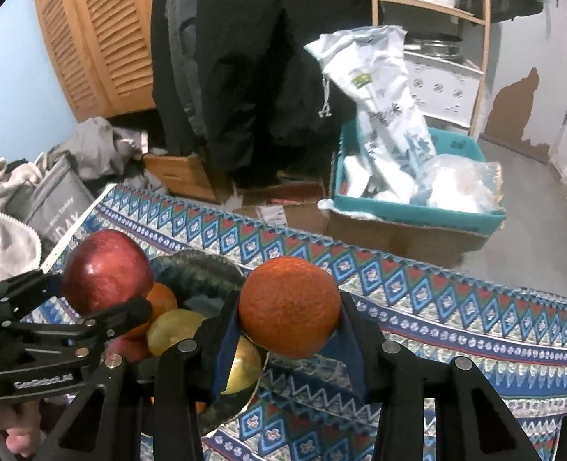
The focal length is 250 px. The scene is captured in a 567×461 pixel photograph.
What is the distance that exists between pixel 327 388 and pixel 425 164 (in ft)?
1.341

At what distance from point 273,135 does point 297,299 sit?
22.24 inches

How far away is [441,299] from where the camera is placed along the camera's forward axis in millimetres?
258

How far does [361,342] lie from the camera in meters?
0.076

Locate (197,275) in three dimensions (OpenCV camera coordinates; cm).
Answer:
(-12.4, 6.5, 34.8)

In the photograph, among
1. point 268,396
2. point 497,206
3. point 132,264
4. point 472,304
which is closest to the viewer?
point 132,264

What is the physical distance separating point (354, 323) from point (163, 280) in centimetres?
34.0

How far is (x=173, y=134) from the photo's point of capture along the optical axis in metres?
0.589

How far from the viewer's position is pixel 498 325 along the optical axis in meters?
0.221

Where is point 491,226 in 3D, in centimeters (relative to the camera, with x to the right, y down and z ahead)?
(39.5, -1.0, 36.3)

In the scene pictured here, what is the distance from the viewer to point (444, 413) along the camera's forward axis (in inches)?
1.93

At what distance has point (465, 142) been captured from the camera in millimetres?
489

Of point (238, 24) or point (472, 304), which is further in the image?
point (238, 24)

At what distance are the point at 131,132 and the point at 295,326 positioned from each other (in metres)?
1.064

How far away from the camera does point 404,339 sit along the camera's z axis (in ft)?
0.806

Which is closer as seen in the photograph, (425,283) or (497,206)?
(425,283)

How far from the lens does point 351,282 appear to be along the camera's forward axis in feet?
0.914

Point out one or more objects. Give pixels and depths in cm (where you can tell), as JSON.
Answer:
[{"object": "orange", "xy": [288, 306], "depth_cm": 8.9}, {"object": "bench", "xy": [463, 339], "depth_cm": 23.0}, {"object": "grey floor", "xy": [538, 215]}]
